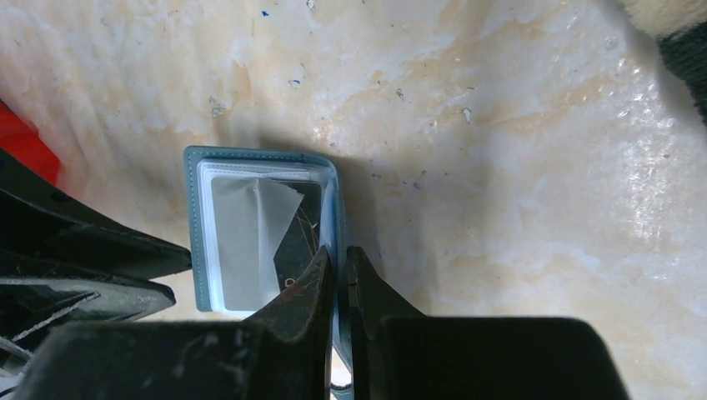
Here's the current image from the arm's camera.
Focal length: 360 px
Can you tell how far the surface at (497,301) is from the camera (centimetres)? 17.4 centimeters
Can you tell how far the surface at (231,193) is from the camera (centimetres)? 17.7 centimeters
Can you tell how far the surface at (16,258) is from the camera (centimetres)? 16.6 centimeters
